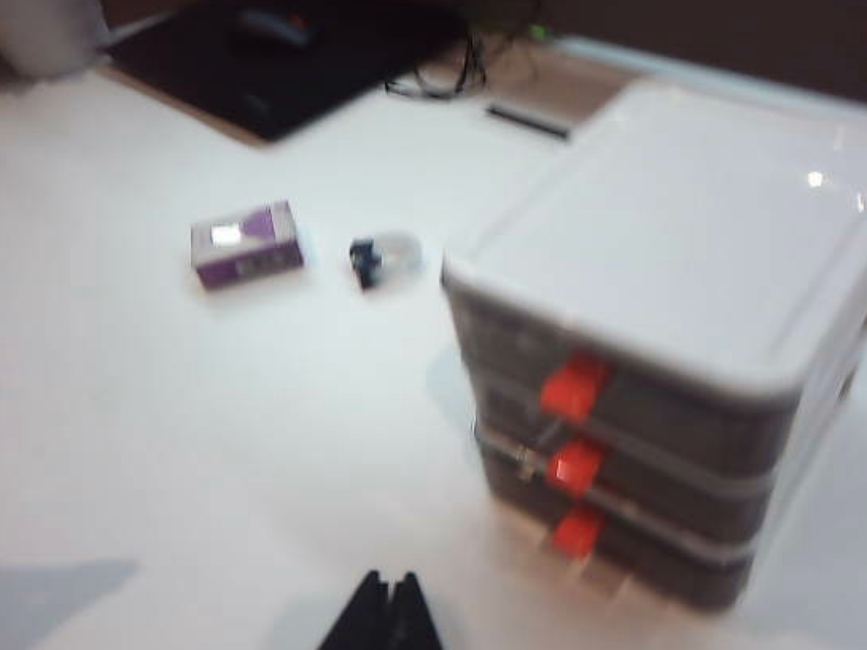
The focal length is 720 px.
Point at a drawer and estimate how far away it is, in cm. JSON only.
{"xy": [691, 247], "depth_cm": 25.3}
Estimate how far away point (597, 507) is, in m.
0.311
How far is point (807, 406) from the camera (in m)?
0.237
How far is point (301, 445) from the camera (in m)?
0.412
